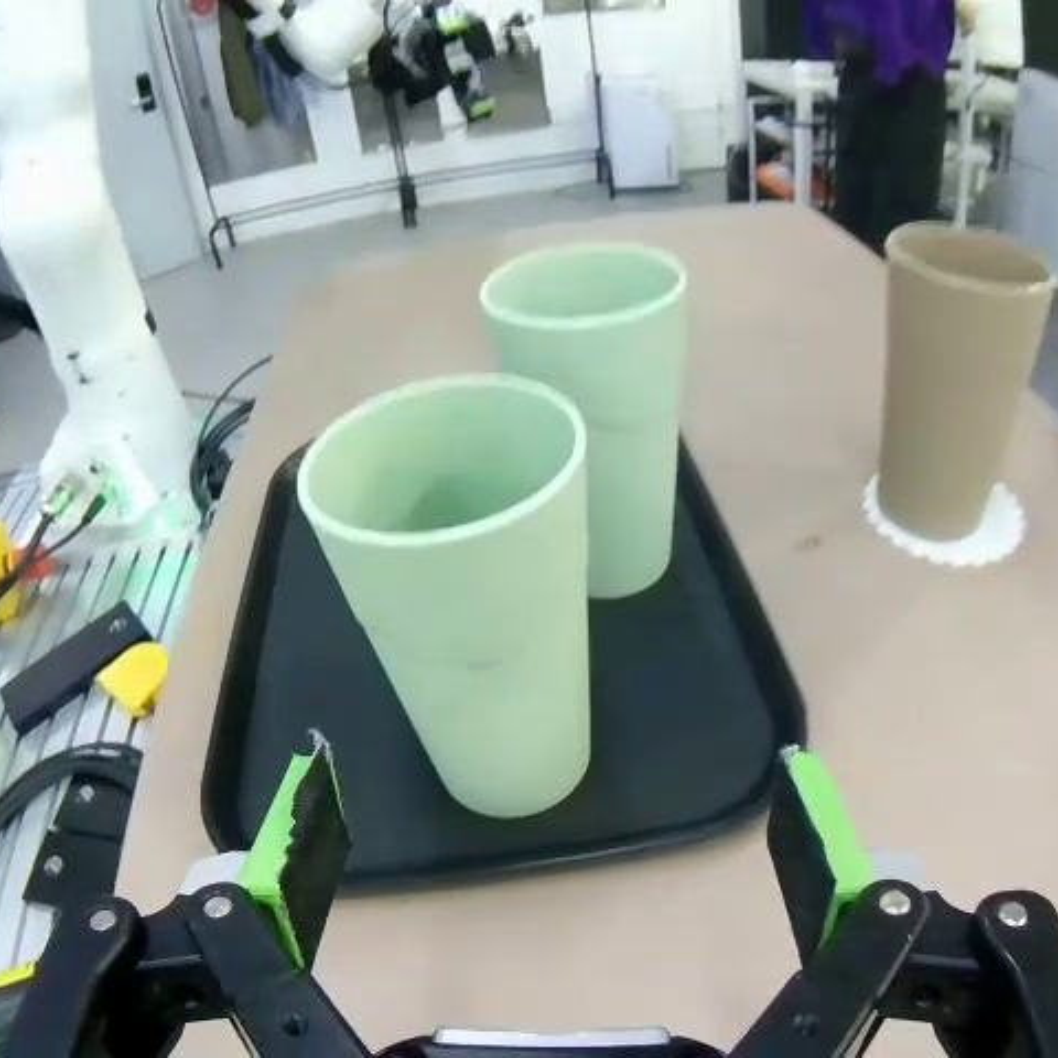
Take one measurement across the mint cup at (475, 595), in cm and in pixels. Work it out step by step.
True size ≈ 7.2 cm
Edges: (346, 598), (584, 594)
Apparent size = √((584 - 346)² + (598 - 594)²) = 238 px
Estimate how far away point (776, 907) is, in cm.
26.8
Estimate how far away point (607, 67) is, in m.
3.45
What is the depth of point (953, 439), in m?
0.36
